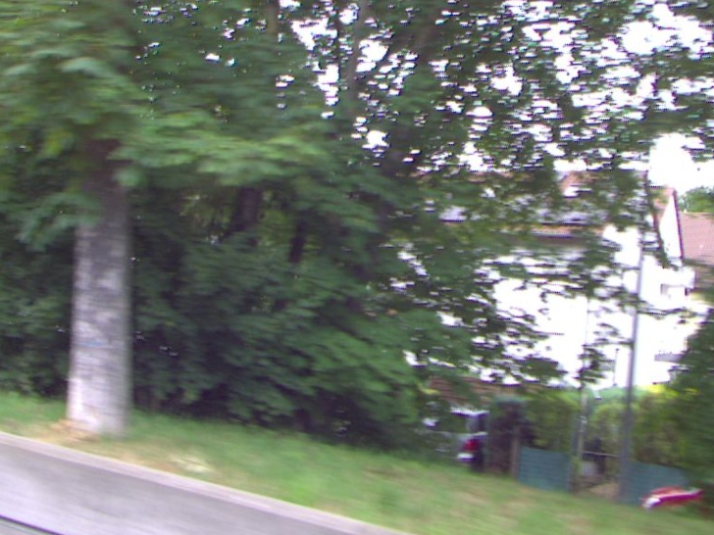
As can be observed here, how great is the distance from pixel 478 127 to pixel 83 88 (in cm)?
946

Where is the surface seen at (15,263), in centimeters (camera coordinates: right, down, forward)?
(-319, -4, 892)

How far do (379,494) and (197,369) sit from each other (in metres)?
3.13

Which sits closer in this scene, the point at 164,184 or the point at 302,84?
the point at 302,84

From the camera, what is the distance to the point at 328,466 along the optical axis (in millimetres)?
6945

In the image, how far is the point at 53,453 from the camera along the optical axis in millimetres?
6472

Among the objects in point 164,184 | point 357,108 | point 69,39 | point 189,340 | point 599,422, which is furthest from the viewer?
point 599,422

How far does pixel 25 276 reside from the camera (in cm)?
874

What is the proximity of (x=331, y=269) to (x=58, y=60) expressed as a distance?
194 inches

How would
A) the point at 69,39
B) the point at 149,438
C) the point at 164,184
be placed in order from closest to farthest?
1. the point at 69,39
2. the point at 149,438
3. the point at 164,184

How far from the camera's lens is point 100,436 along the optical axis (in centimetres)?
672

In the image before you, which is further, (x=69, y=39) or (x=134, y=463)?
(x=134, y=463)

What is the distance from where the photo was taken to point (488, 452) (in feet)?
65.5

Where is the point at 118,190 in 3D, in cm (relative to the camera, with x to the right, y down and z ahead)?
(-170, -52, 685)

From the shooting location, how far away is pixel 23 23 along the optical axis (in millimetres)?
5241

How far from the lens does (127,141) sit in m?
5.66

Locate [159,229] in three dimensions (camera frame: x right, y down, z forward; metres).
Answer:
(-1.77, -0.32, 8.61)

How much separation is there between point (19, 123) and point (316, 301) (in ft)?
17.6

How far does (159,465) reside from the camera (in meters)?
6.49

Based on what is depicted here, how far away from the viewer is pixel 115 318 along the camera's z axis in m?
6.88

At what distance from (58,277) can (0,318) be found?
2.17ft

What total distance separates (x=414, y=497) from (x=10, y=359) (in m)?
4.70
